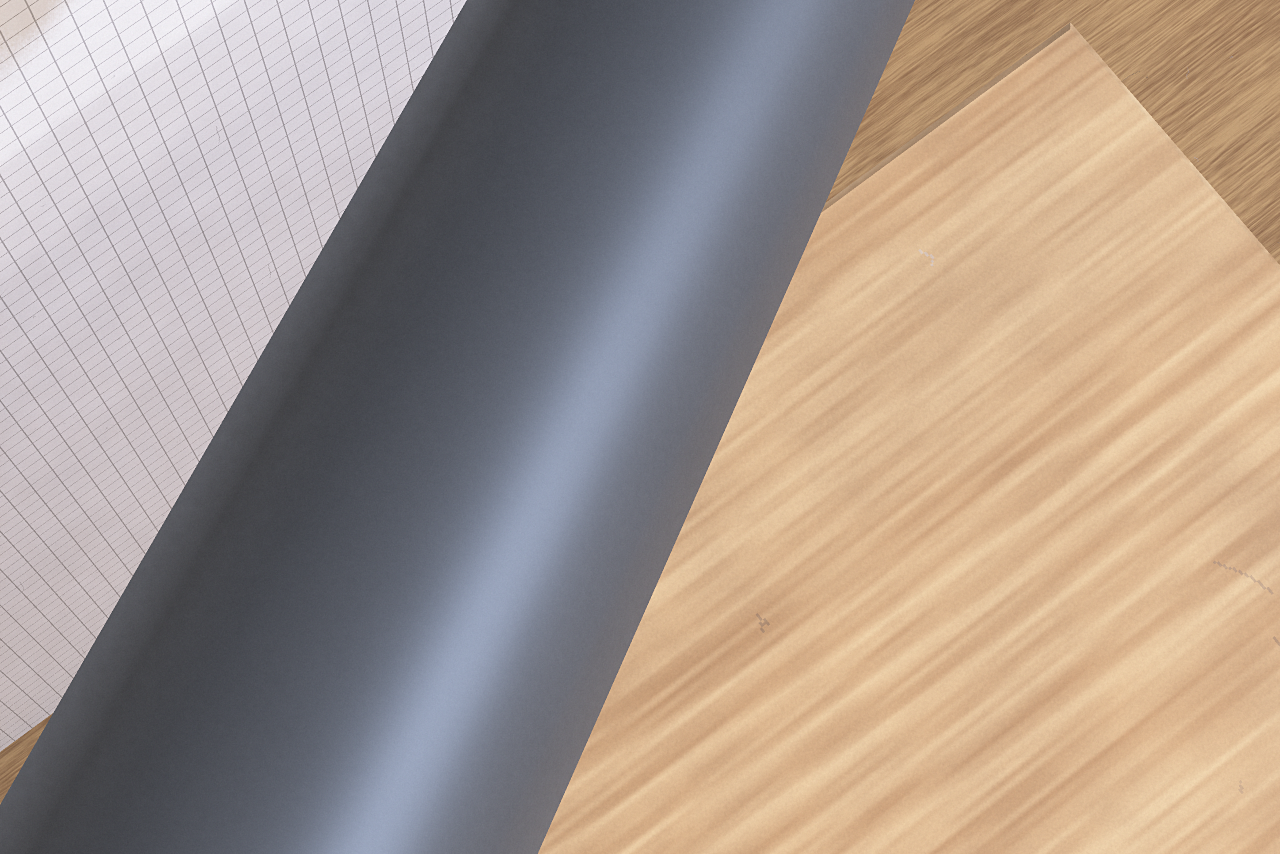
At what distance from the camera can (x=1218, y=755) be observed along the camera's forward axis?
768mm

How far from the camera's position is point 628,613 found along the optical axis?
0.34 meters

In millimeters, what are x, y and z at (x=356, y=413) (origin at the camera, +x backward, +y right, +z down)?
(-324, -30, -1)

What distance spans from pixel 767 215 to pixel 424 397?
0.06 metres

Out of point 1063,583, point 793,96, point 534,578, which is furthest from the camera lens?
point 1063,583

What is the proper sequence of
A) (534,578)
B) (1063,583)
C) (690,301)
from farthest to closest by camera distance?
1. (1063,583)
2. (690,301)
3. (534,578)

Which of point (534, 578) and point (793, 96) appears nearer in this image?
point (534, 578)

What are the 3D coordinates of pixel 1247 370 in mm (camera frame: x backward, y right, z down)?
(-794, 157, -15)

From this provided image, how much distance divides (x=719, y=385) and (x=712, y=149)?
0.03 meters

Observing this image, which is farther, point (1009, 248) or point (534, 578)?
point (1009, 248)

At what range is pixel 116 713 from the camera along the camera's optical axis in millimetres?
303

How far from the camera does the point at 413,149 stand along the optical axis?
35.6 cm

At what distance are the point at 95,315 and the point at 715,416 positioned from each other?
78.6 cm

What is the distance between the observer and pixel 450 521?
31.7 centimetres

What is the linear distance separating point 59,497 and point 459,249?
3.094 ft

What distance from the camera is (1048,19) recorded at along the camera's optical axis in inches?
63.61

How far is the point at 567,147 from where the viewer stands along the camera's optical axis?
1.147 feet

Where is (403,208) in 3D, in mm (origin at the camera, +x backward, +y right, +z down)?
(-347, -27, -25)

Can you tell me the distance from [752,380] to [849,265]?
0.132ft

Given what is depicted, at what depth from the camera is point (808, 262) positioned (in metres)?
0.80

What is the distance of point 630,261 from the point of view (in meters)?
0.34

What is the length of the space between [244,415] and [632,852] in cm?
44.3

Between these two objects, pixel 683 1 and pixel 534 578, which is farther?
pixel 683 1
